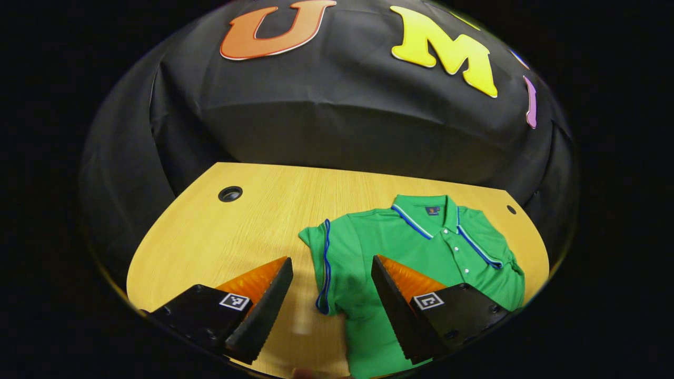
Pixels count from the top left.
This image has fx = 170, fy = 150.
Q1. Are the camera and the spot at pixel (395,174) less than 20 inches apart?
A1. yes

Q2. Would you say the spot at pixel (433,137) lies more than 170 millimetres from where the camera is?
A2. yes

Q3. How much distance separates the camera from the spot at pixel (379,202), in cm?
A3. 30.8 centimetres

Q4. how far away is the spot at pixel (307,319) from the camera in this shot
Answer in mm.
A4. 128 millimetres

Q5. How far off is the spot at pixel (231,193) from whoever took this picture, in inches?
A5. 11.0 inches

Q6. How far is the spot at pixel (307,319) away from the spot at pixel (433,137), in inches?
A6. 17.8 inches

